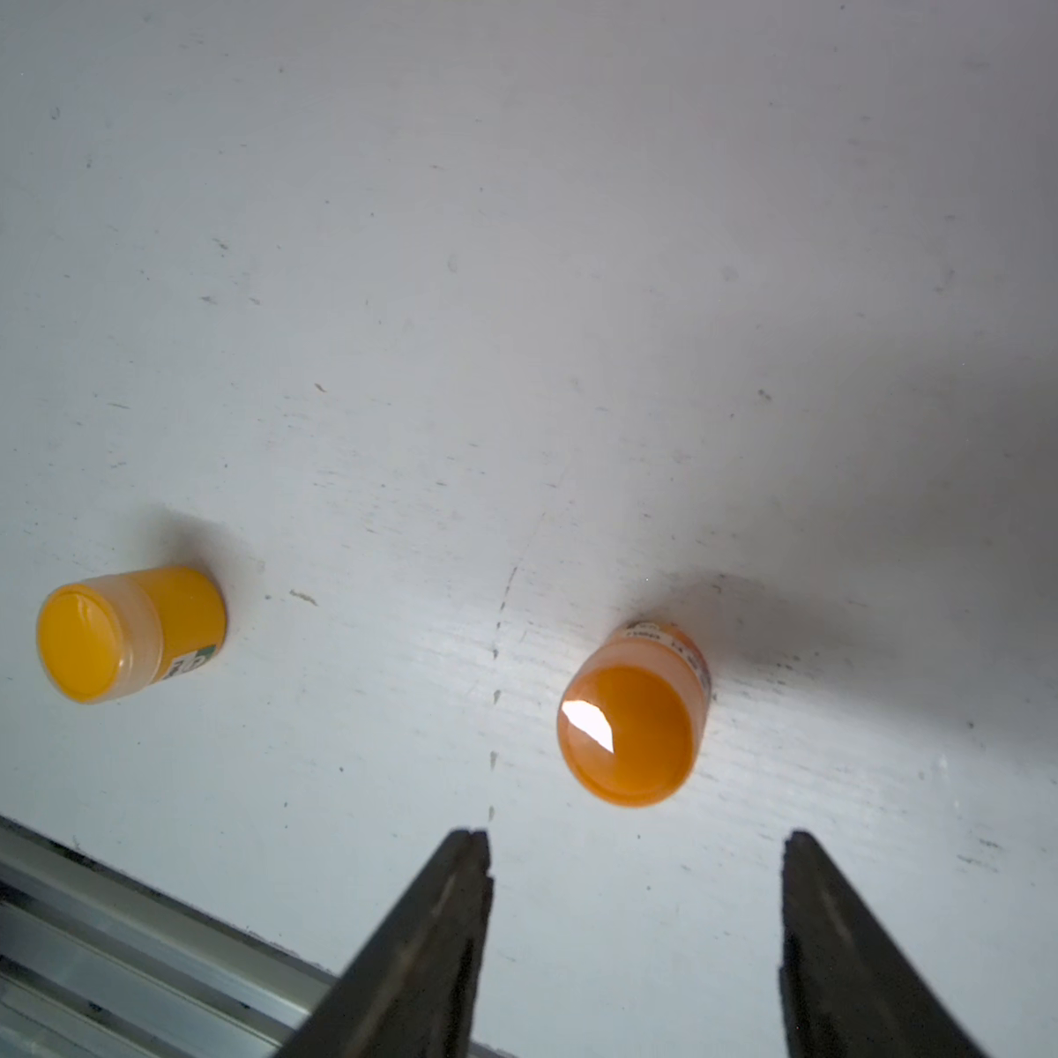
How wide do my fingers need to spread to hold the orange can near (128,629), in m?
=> The orange can near (128,629): about 0.032 metres.
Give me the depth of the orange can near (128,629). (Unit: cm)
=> I'd estimate 16.7 centimetres.
